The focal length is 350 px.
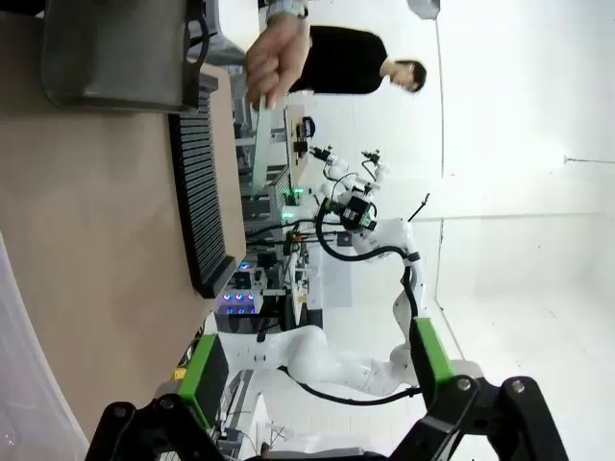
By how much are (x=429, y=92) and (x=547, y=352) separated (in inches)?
140.64

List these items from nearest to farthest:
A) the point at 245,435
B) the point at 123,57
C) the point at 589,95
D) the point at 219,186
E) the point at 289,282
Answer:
the point at 123,57
the point at 219,186
the point at 245,435
the point at 289,282
the point at 589,95

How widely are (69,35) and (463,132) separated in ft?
14.877

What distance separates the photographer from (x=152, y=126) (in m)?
0.553

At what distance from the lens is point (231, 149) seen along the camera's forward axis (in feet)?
3.263

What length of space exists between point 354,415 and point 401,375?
2.581 metres

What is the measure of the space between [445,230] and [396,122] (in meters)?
1.618

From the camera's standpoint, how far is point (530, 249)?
445.5 cm

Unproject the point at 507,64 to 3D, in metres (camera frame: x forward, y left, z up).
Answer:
(3.620, -2.608, 2.221)

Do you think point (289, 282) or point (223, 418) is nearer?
point (223, 418)

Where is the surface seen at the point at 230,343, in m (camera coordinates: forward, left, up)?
(1.011, 0.236, -0.329)

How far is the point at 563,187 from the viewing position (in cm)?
405.2

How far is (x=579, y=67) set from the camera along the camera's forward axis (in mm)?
3406

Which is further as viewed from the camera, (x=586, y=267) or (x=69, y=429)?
(x=586, y=267)

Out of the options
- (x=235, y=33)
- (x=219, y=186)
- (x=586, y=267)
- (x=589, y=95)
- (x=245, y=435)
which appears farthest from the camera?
(x=586, y=267)

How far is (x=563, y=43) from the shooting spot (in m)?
3.343

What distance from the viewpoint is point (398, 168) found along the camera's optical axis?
4321mm

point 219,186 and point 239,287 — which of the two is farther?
point 239,287

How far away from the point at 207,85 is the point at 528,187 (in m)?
4.788

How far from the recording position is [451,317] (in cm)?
441.1

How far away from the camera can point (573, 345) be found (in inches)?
134.38

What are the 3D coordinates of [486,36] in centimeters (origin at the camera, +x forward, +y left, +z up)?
(354.0, -230.3, 255.0)

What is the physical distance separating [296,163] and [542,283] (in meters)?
4.498
